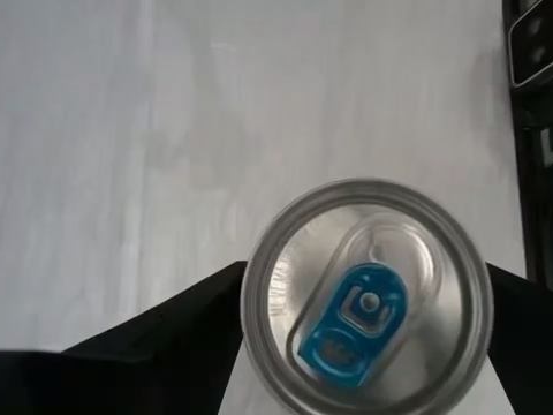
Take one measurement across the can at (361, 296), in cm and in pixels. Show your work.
True span: about 5.2 cm
Endpoints: (242, 296), (491, 296)
Span in the image = 491 - 242 = 249 px
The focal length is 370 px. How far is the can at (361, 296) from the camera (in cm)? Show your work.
Distance from the camera = focal length * true span / span in the image = 370 * 5.2 / 249 = 7.7 cm
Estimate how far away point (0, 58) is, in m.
0.209
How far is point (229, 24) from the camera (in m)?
0.228
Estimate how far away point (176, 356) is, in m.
0.065
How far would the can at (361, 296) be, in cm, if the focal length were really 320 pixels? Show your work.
Distance from the camera = focal length * true span / span in the image = 320 * 5.2 / 249 = 6.7 cm
